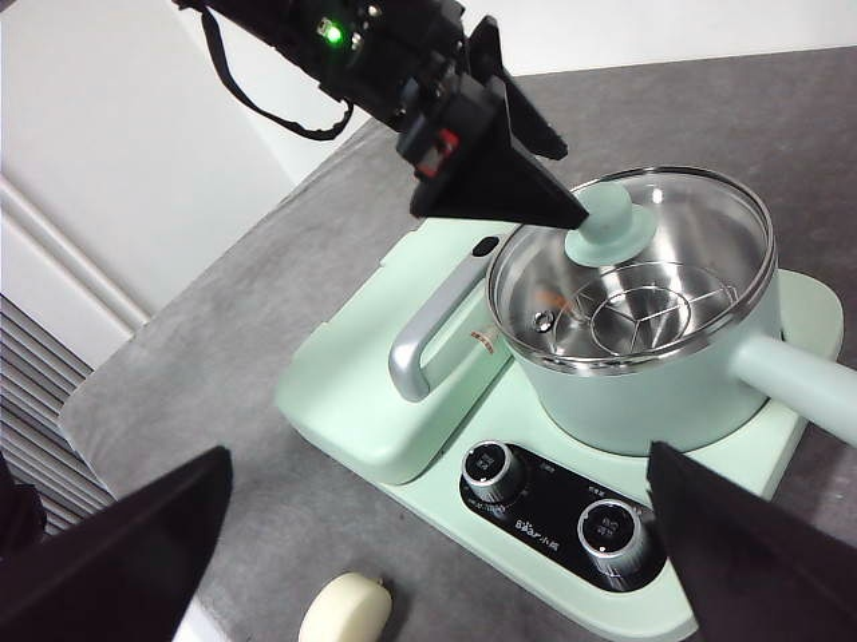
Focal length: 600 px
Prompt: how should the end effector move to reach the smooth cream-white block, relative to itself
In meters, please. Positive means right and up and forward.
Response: -0.057, -0.238, 0.185

